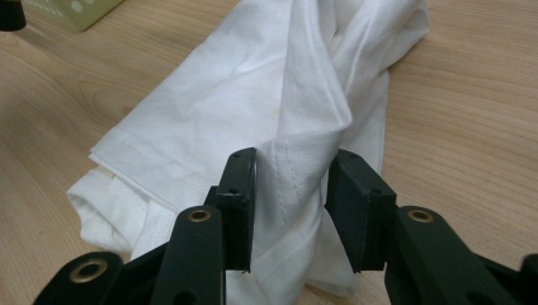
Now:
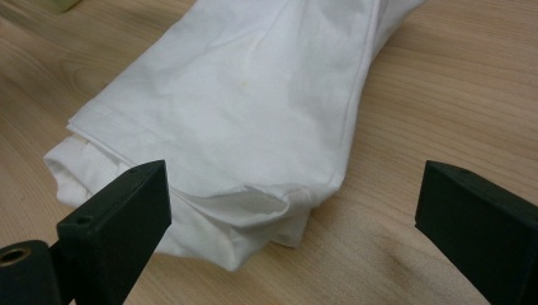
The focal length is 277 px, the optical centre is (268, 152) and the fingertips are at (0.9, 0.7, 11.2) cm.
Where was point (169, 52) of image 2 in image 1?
[193, 75]
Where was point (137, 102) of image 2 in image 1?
[162, 128]
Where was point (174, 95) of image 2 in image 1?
[201, 121]
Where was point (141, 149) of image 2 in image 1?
[169, 183]
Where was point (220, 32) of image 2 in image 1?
[247, 55]
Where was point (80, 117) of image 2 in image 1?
[103, 146]
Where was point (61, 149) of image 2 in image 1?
[86, 183]
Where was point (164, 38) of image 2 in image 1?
[188, 61]
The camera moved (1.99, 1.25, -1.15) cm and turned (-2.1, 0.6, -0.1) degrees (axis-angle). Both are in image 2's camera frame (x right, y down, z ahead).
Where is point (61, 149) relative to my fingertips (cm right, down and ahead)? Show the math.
Same point in image 1: (86, 183)
Lens distortion: small
Without the rotation = (86, 183) rotated by (2.1, -0.6, 0.1) degrees = (82, 173)
Disparity in y = 173 - 149 = 24 px
Pixels from centre = 173 - 152 = 21 px
Depth = (focal length * move down - pixels from centre * move ahead) / disparity = (277 * 1.25 - 21 * (-1.15)) / 24 = (346.25 - (-24.15)) / 24 = 370.4 / 24 = 15.4 cm
Right of the camera = (x - centre x) * depth / focal length = (61 - 268) * 15.4 / 277 = -11.5 cm
Down from the camera = (y - centre y) * depth / focal length = (149 - 152) * 15.4 / 277 = -0.2 cm
From the fingertips = (right, down, depth) - fingertips = (-11.5, -0.2, 15.4) - (0.9, 0.7, 11.2) = (-12.4, -0.9, 4.2) cm
If I closed now, would that point be between the fingertips? no
